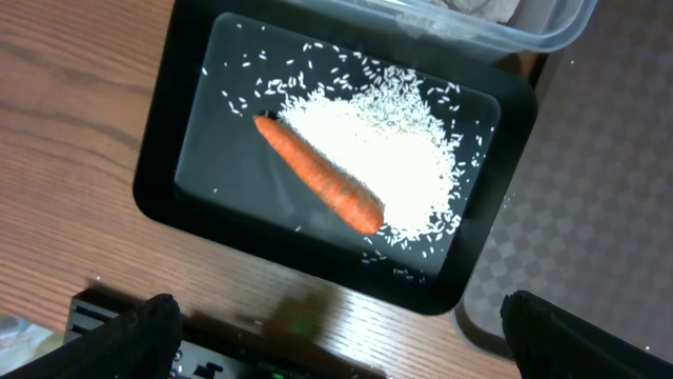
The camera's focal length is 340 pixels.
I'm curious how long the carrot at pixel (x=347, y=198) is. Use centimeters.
13 centimeters.

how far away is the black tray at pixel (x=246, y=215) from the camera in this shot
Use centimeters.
30 centimeters.

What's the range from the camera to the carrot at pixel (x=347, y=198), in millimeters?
265 millimeters.

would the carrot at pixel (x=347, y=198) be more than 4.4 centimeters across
No.

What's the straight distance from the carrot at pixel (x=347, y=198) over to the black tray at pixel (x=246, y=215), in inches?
4 inches.

